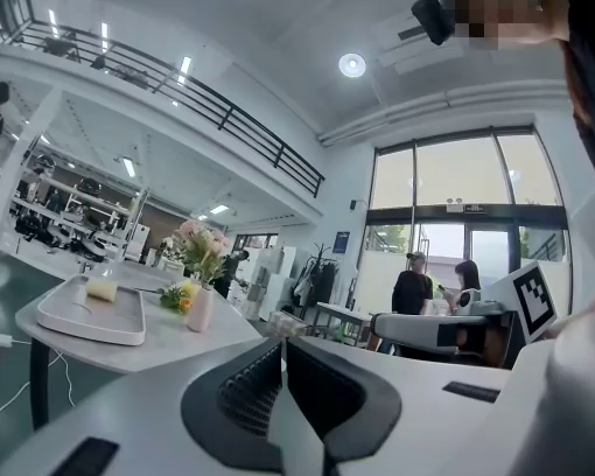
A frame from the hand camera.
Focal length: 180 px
> Is it pixel <425, 224> or pixel <355, 197> that's farther from the camera? Format: JSON
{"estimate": "pixel <355, 197>"}
> Could you estimate how far pixel <281, 161> is from the camera? Use cm. Format: JSON
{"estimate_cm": 336}
> More than 16 cm between the camera and pixel <176, 331>? Format: JSON
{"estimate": true}
